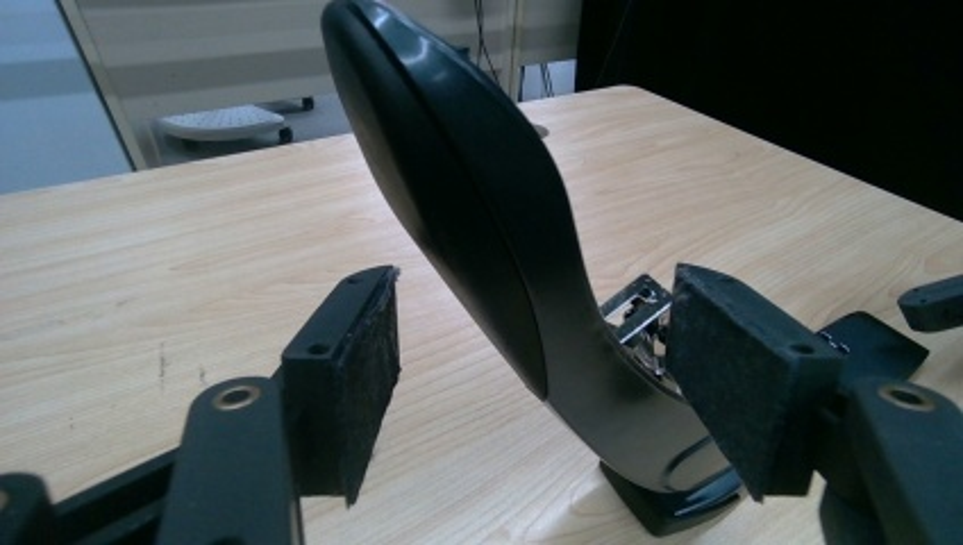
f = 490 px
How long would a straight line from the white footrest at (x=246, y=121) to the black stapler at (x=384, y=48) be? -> 1.942 m
